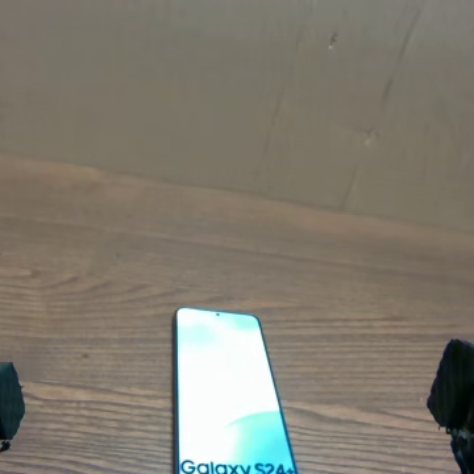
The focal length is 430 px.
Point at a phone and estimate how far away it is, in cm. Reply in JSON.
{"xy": [231, 433], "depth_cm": 27.3}
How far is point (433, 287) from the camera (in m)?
0.509
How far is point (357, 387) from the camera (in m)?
0.343
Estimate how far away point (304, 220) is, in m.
0.587
